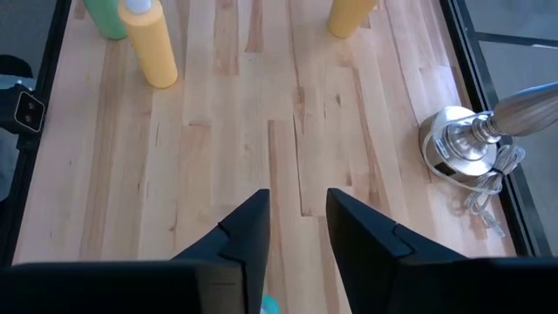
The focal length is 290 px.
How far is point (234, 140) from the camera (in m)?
0.437
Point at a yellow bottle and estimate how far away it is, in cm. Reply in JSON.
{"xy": [153, 44], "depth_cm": 35.4}
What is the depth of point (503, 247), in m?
0.460
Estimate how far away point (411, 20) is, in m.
0.593
